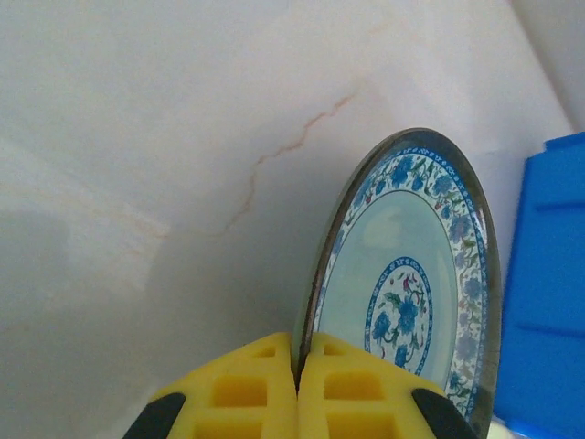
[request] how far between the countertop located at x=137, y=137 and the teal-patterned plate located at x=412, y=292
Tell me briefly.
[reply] ~4.8 in
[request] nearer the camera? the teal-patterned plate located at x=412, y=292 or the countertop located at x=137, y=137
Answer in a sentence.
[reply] The countertop is closer to the camera.
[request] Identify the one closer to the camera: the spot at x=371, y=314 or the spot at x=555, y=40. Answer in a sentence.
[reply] Pretty sure it's the spot at x=371, y=314.
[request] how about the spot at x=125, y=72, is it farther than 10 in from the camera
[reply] No.
